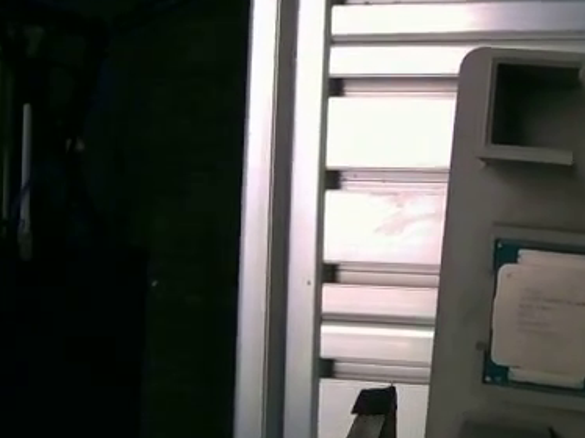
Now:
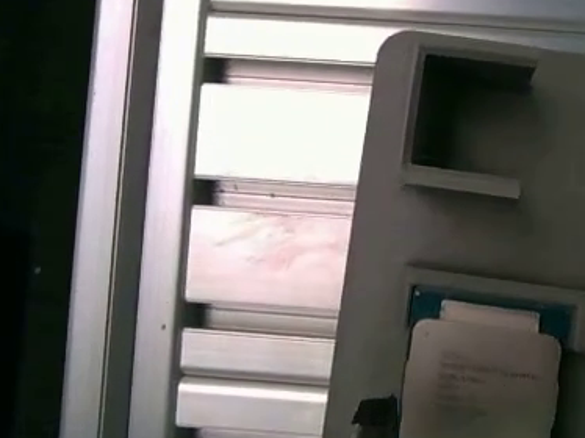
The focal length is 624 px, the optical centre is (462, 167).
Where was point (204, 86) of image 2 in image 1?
[330, 100]
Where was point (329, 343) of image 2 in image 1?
[432, 290]
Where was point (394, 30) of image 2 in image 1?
[473, 47]
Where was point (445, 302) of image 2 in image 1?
[521, 251]
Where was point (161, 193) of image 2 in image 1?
[302, 183]
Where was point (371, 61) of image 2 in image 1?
[456, 73]
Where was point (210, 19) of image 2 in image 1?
[332, 49]
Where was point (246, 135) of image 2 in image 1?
[363, 134]
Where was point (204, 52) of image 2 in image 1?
[328, 74]
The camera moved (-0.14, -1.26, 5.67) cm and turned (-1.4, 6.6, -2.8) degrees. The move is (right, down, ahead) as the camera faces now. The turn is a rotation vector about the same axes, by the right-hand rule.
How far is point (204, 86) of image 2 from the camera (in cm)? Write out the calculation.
Match in image 1: (330, 100)
Lens distortion: small
Corrected for the turn = (330, 100) rotated by (1.4, -6.6, 2.8) degrees = (256, 74)
Disparity in x = 256 - 204 = 52 px
Pixels from centre = 256 - 462 = -206 px
Depth = (focal length * move right - pixels from centre * move ahead) / disparity = (624 * (-0.14) - (-206) * 5.67) / 52 = (-87.36 - (-1168.02)) / 52 = 1080.66 / 52 = 20.8 cm
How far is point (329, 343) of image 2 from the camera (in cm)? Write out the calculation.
Match in image 1: (432, 290)
Lens distortion: small
Corrected for the turn = (432, 290) rotated by (1.4, -6.6, 2.8) degrees = (354, 272)
Disparity in y = 272 - 343 = -71 px
Pixels from centre = 272 - 167 = 105 px
Depth = (focal length * move down - pixels from centre * move ahead) / disparity = (624 * (-1.26) - 105 * 5.67) / (-71) = (-786.24 - 595.35) / (-71) = -1381.59 / (-71) = 19.5 cm
